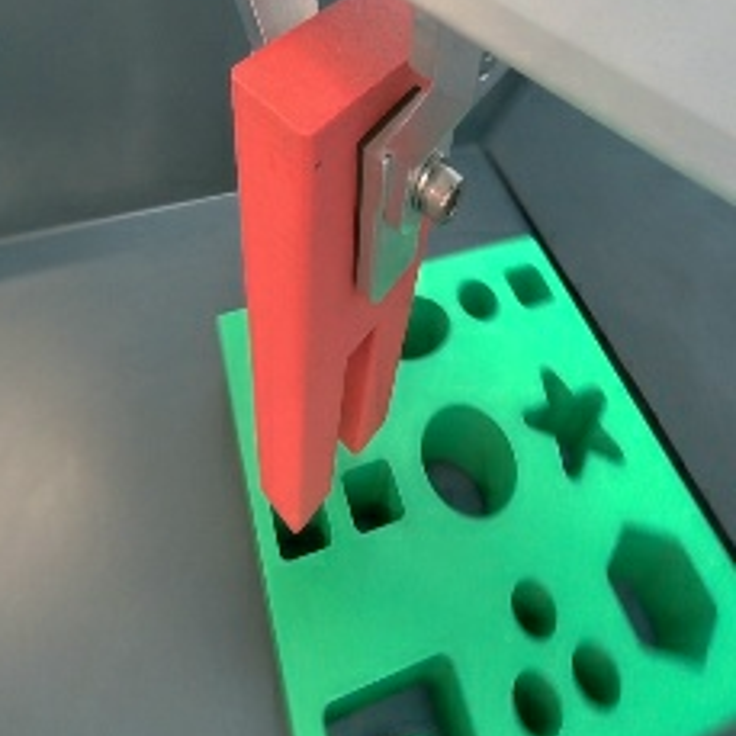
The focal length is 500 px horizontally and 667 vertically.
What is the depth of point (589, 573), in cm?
24.8
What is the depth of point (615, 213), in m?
0.386
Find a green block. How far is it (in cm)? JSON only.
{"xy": [515, 554], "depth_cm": 25.1}
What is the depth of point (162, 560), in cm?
28.8
